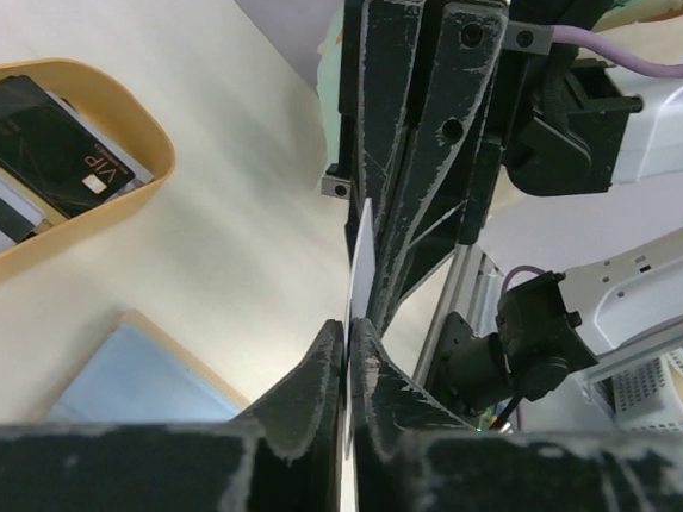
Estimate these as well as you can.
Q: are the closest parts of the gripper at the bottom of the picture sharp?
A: no, the gripper parts along the bottom edge look blurry.
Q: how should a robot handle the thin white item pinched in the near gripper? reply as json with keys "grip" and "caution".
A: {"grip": "pinch the flat faces gently but firmly", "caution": "avoid bending it or knocking it against the other gripper"}
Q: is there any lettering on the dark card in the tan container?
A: yes, it says vip
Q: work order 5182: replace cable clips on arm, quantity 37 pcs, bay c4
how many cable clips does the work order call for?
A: the work order calls for 37 pcs.
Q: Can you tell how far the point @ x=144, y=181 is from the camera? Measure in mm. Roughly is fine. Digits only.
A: 333
